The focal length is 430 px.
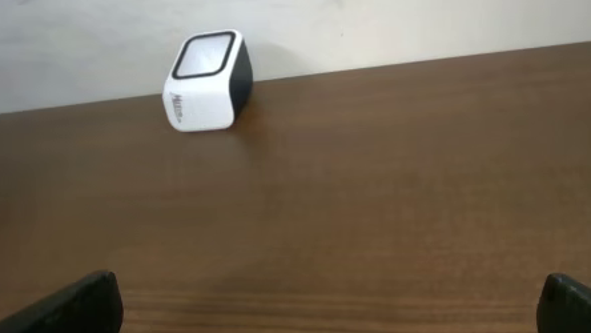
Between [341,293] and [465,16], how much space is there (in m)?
0.417

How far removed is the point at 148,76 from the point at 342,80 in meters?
0.313

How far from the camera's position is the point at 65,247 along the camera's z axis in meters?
0.421

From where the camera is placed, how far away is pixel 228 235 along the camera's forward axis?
380 millimetres

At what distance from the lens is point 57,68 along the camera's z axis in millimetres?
713

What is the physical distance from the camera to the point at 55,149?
60.8 cm

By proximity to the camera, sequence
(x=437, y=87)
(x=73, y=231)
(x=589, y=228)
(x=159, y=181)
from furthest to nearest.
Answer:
(x=437, y=87), (x=159, y=181), (x=73, y=231), (x=589, y=228)

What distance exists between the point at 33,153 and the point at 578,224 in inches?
25.25

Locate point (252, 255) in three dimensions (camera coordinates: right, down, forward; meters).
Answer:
(-0.033, 0.070, 0.353)

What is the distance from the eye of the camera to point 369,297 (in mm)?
293

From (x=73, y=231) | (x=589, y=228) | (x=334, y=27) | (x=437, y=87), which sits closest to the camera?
(x=589, y=228)

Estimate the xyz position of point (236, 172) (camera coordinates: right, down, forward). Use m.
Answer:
(-0.060, 0.005, 0.458)

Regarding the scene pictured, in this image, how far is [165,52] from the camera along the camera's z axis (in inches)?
25.93

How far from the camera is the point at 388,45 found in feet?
1.918

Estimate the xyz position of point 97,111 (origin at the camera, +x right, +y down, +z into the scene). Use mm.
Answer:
(-307, -88, 694)

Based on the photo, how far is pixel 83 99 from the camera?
74.0 cm

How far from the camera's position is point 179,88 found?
532 millimetres

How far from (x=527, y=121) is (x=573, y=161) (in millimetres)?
74

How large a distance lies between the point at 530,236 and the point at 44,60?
2.411ft

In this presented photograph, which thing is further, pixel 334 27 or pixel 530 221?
pixel 334 27

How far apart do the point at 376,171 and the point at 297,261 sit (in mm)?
122

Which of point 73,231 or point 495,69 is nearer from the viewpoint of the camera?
point 73,231

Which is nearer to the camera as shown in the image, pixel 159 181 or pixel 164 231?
pixel 164 231
